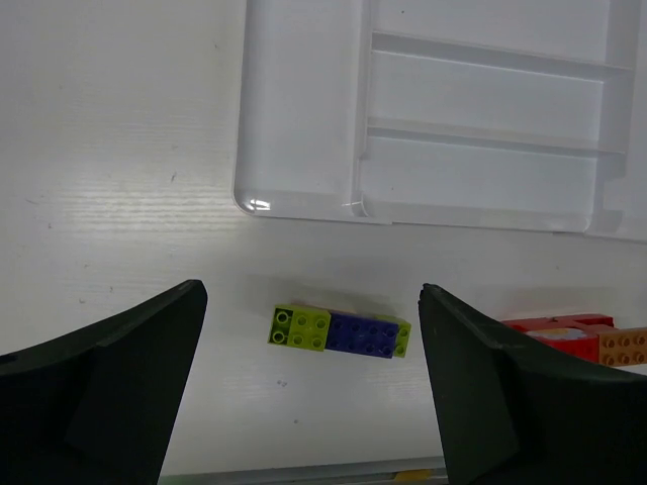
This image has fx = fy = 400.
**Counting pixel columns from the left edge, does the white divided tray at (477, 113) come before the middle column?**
no

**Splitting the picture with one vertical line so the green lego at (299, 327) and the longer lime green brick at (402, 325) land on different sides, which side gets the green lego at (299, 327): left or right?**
left

